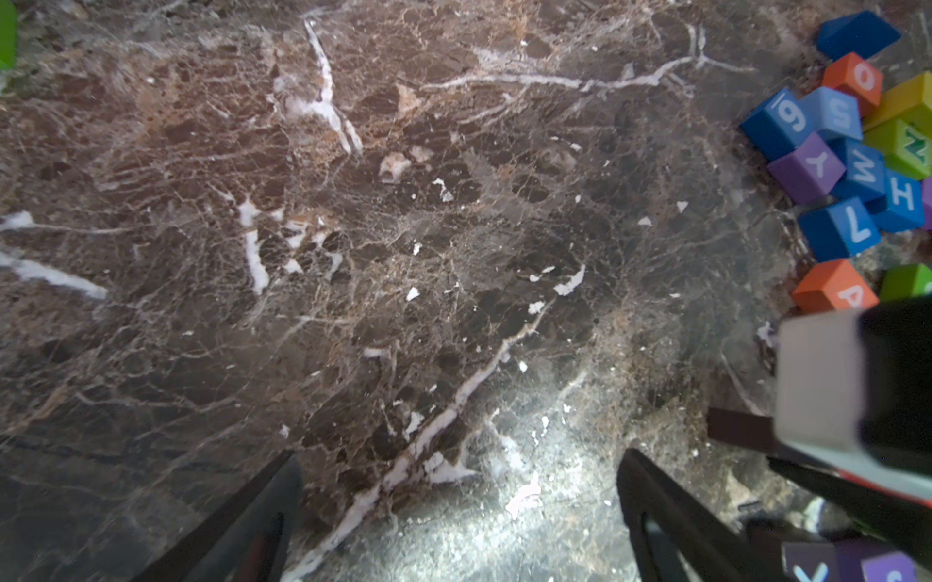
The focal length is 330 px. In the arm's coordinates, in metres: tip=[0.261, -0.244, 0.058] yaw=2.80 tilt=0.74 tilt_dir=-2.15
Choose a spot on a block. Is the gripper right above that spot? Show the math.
Block: at (840, 229)
Spot straight below the gripper: (436, 438)
Offset right in the picture ≈ 0.228 m
Offset up in the picture ≈ 0.097 m
Picture right, in the arm's axes = (cos(yaw), sin(yaw)) = (cos(2.80), sin(2.80)) = (-0.942, 0.335)
Picture up, in the arm's axes = (-sin(yaw), cos(yaw)) = (-0.335, -0.942)
Move = offset right × picture right + offset up × picture up = 0.228 × (-0.942, 0.335) + 0.097 × (-0.335, -0.942) = (-0.247, -0.015) m
Goal = tip + move = (0.261, -0.244) + (-0.247, -0.015) = (0.014, -0.259) m
Distance to move = √((-0.247)² + (-0.015)²) = 0.247 m
Lined up (within 0.02 m)? 0.247 ≥ 0.02, so no
